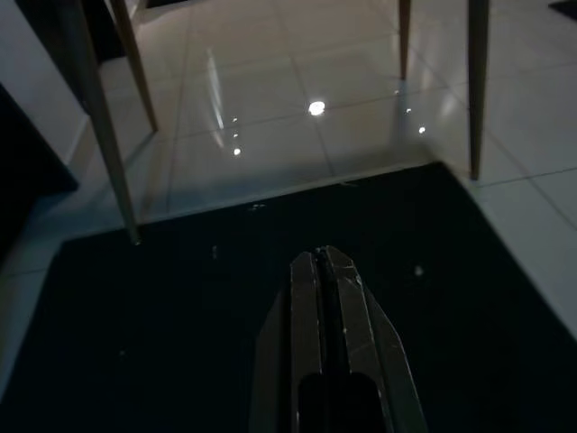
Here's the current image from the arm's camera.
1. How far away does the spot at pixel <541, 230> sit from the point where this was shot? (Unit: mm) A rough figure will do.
~939 mm.
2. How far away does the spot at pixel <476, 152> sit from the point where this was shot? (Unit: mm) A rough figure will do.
~1021 mm.
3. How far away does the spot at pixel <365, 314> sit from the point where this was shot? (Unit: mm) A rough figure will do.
~78 mm.
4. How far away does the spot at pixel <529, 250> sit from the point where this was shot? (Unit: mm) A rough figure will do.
~907 mm.
